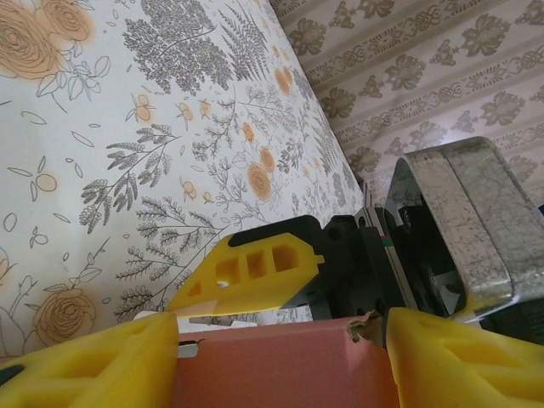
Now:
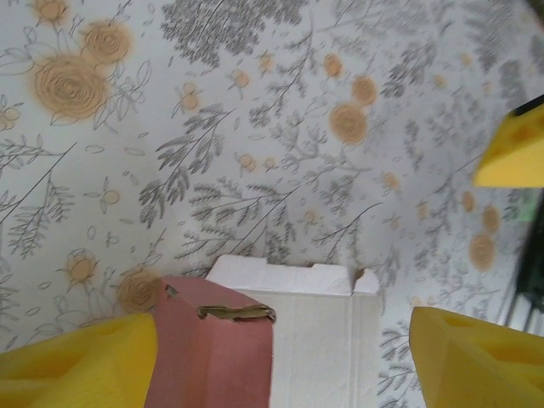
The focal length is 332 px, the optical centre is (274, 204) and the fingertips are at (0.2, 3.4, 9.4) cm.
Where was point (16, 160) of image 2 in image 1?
out of view
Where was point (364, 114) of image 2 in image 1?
[268, 178]
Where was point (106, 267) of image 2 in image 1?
[24, 275]
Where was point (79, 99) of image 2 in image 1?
[23, 56]
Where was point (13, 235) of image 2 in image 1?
out of view
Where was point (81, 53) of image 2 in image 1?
[34, 11]
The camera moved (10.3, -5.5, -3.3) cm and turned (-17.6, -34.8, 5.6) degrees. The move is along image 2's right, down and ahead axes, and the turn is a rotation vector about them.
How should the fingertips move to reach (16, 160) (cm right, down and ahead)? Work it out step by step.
Same point in image 1: out of view, so can't triangulate
Depth by eye ≈ 20.1 cm
Right of the camera ≈ -15.9 cm
Down from the camera ≈ -2.7 cm
Offset = (right, down, depth) − fingertips = (-15.9, -2.7, 20.1) − (0.2, 3.4, 9.4) = (-16.1, -6.1, 10.7) cm
If I closed now, would that point be between the fingertips? no
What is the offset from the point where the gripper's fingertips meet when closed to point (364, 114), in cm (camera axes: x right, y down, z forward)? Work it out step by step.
Same point in image 1: (268, 178)
Lens distortion: small
Without the rotation = (268, 178) rotated by (17.6, 34.8, -5.6) degrees = (498, 37)
Shift in x = 498 − 364 = 134 px
Pixels from centre = 498 − 274 = 224 px
Depth = (focal length × move right − pixels from centre × move ahead) ÷ shift = (332 × 10.3 − 224 × (-3.3)) ÷ 134 = (3419.6 − (-739.2)) ÷ 134 = 4158.8 ÷ 134 = 31.0 cm
Right of the camera = (x − centre x) × depth ÷ focal length = (364 − 274) × 31.0 ÷ 332 = 8.4 cm
Down from the camera = (y − centre y) × depth ÷ focal length = (114 − 204) × 31.0 ÷ 332 = -8.4 cm
Offset = (right, down, depth) − fingertips = (8.4, -8.4, 31.0) − (0.2, 3.4, 9.4) = (8.2, -11.8, 21.6) cm
If I closed now, would that point be between the fingertips? no
